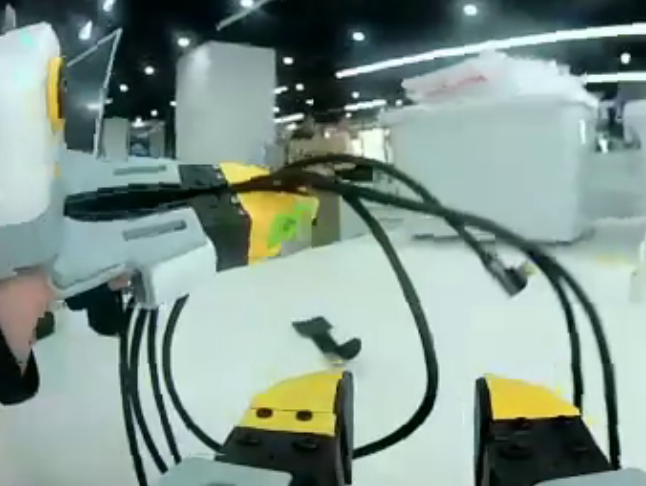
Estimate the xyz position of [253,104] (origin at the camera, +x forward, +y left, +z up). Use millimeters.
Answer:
(5096, 979, 1772)

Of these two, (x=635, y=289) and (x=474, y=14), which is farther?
(x=474, y=14)

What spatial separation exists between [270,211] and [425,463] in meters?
0.156

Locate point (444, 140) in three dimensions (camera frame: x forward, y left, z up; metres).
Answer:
(0.717, -0.225, 0.191)

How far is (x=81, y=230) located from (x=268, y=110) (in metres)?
5.419

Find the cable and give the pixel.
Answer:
(413, 295)

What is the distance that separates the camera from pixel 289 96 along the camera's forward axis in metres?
5.736

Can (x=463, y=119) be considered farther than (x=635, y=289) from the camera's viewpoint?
Yes

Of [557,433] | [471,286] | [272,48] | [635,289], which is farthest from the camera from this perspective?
[272,48]

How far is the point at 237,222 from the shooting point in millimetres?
166

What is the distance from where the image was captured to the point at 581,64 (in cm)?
416.2

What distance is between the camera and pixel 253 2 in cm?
391.4

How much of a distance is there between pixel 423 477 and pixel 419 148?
2.214 feet

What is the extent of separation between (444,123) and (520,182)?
0.182m

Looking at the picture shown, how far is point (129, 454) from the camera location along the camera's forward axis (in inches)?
8.52

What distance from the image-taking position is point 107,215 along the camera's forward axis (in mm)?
151

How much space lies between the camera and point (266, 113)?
5.203m

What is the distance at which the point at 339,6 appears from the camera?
4212mm

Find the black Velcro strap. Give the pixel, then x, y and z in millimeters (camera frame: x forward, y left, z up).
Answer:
(327,335), at (390, -2, -90)
